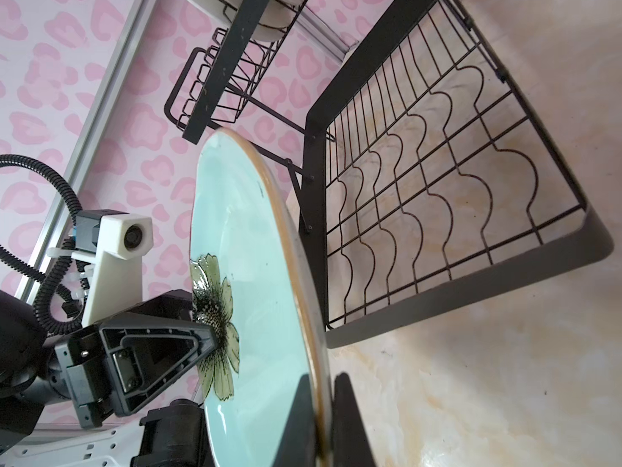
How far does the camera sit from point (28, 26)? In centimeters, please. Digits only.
50.9
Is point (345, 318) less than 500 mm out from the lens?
yes
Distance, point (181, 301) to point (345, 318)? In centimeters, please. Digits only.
18.4
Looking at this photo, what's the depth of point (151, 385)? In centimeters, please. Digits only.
20.8
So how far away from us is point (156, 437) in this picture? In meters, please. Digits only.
0.401
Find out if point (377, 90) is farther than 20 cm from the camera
yes
